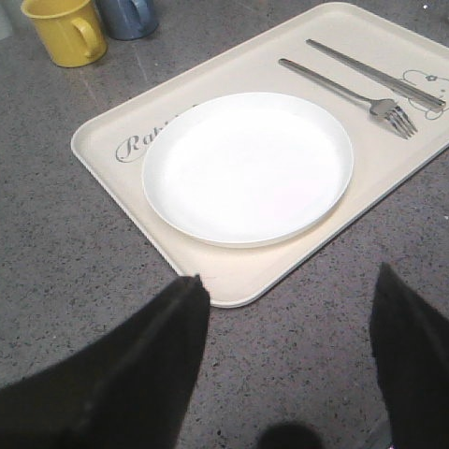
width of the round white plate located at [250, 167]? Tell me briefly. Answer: Somewhere near 18.1 cm.
